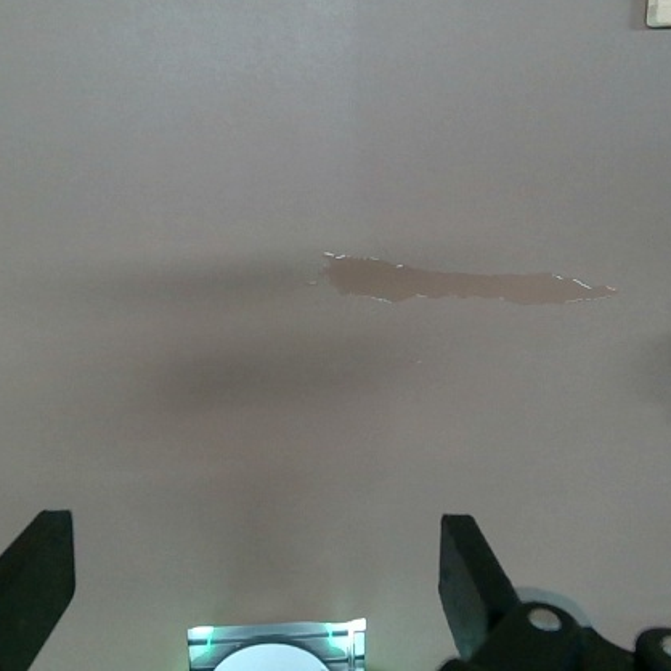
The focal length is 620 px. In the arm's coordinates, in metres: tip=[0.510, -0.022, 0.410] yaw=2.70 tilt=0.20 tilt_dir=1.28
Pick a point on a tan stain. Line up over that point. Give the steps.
Tan stain: pixel (355, 276)
Spot straight below the gripper: (271, 230)
Gap right in the image ≈ 0.076 m
Gap up in the image ≈ -0.046 m
Image right, in the arm's axes = (cos(yaw), sin(yaw)) = (cos(2.70), sin(2.70)) = (-0.904, 0.427)
Image up, in the arm's axes = (-sin(yaw), cos(yaw)) = (-0.427, -0.904)
Move = gap right · image right + gap up · image up = 0.076 · (-0.904, 0.427) + (-0.046) · (-0.427, -0.904) = (-0.049, 0.074) m
Goal = tip + move = (0.510, -0.022) + (-0.049, 0.074) = (0.461, 0.052) m
Distance to move = √((-0.049)² + 0.074²) = 0.089 m
Lined up already (within 0.02 m)? 0.089 ≥ 0.02, so no
